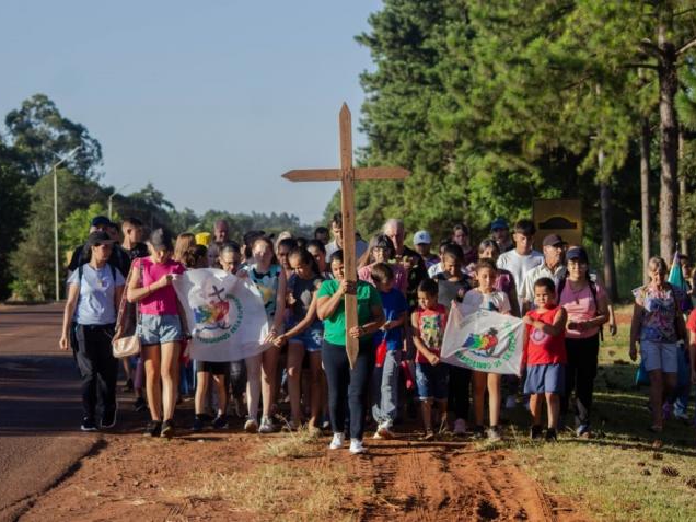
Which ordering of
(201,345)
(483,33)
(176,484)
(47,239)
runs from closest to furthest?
(176,484)
(201,345)
(483,33)
(47,239)

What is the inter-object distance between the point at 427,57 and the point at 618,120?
3849 centimetres

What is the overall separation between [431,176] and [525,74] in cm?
3433

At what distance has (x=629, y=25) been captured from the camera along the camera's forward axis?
23250 millimetres

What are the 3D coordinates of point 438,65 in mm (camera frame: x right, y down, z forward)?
(4194, -9100, 57090)

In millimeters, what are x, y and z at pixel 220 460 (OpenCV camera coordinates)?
(-1054, 1646, 10174)

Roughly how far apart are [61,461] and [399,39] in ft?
186

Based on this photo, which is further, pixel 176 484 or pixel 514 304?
pixel 514 304

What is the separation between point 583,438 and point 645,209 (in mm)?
24566

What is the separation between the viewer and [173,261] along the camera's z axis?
11499mm

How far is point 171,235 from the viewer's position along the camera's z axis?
1172 centimetres

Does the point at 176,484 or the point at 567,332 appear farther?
the point at 567,332

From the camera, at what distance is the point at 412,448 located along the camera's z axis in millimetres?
10878

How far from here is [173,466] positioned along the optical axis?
992 centimetres

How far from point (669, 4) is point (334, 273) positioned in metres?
14.2

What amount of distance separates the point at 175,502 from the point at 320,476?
3.99 feet

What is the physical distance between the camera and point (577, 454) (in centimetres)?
1068

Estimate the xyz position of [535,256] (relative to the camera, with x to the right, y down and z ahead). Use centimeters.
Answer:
(203, -5, 1329)

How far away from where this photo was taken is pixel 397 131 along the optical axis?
2480 inches

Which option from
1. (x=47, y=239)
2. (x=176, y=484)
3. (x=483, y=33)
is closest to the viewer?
(x=176, y=484)

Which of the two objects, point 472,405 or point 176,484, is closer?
point 176,484

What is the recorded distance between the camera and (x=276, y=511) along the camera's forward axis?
8.21 meters

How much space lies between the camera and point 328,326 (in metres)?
10.8
